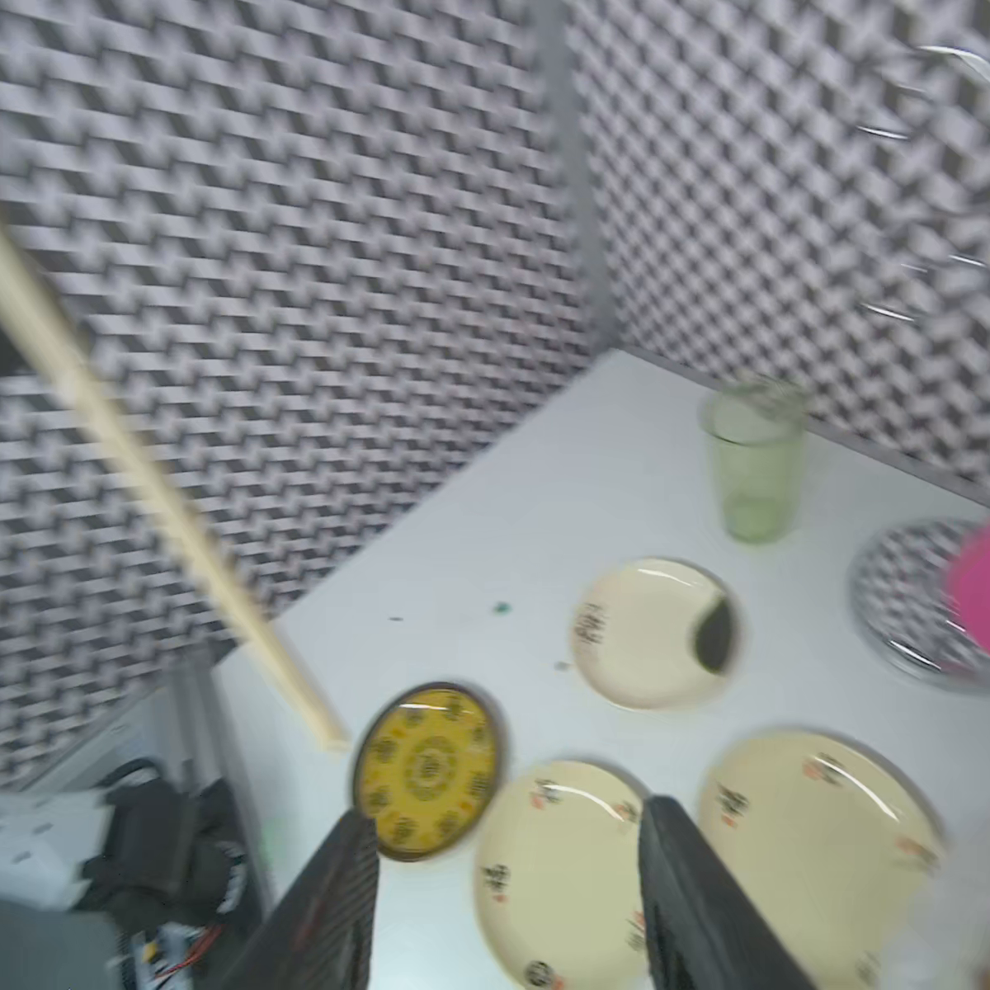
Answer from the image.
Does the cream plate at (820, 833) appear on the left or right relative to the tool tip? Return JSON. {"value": "right"}
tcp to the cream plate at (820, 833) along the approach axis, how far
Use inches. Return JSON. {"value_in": 7.7}
